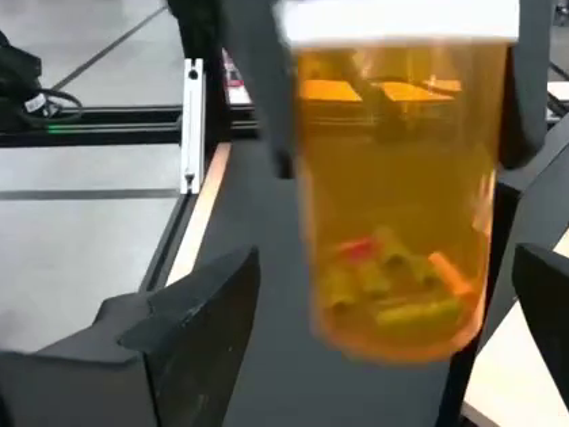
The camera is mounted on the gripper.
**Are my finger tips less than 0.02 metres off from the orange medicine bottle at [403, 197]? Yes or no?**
No.

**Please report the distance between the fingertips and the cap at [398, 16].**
roughly 0.06 metres

